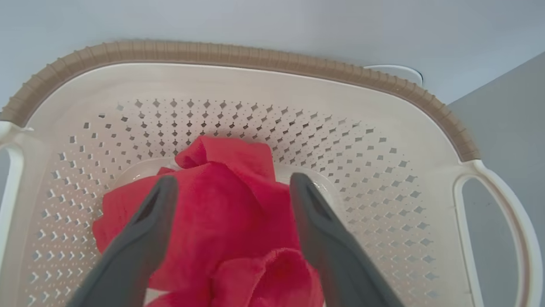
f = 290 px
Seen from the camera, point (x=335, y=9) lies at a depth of 7.2 in.
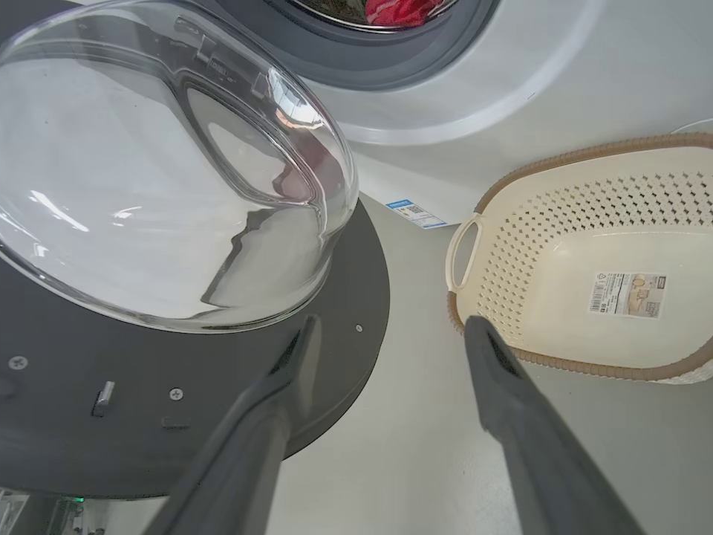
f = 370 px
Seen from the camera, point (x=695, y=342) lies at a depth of 13.6 in.
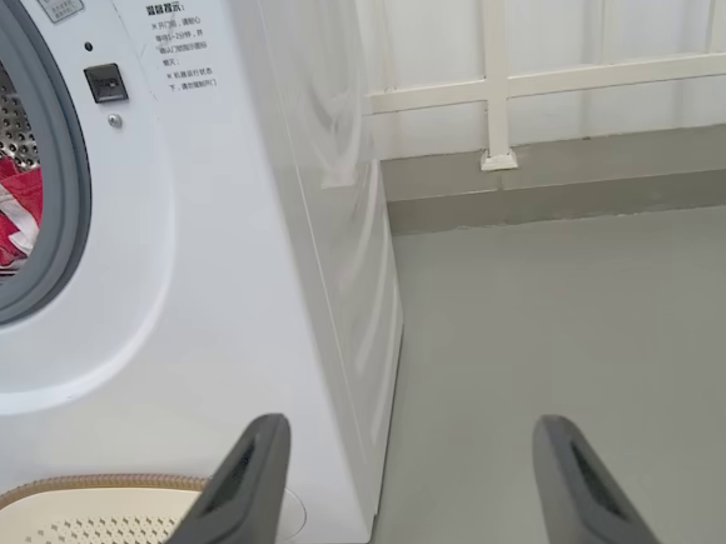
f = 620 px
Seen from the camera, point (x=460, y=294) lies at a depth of 40.1 in.
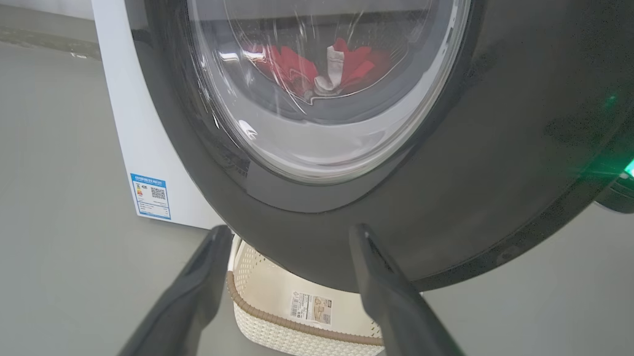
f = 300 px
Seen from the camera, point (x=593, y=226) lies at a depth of 40.3 in.
